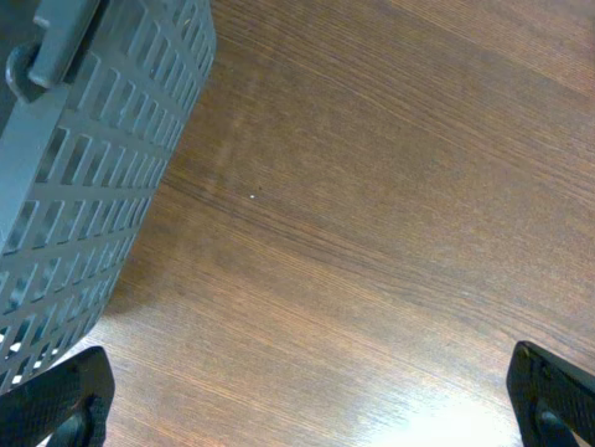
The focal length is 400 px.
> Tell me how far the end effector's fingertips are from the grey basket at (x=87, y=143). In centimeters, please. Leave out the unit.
18.7
